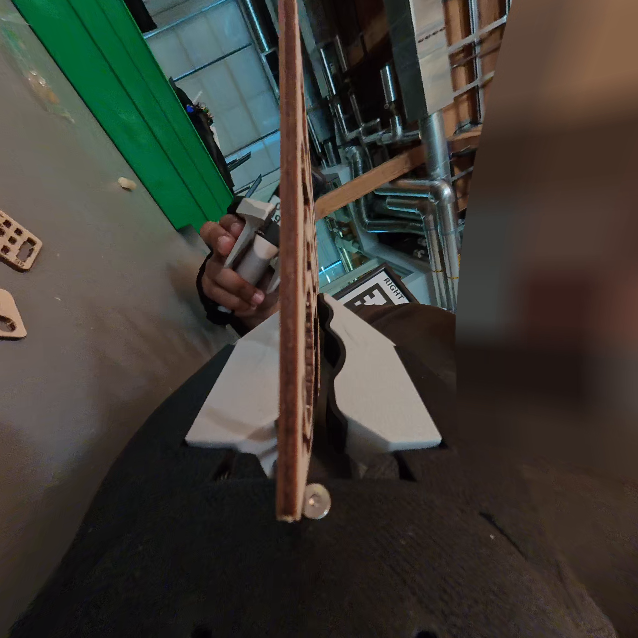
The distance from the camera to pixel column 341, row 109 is 3.933 m.
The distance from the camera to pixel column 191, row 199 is 0.397 m.
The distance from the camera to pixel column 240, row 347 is 0.094 m.
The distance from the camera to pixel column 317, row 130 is 4.711 m.
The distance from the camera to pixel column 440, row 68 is 2.119 m.
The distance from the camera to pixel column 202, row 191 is 0.394 m.
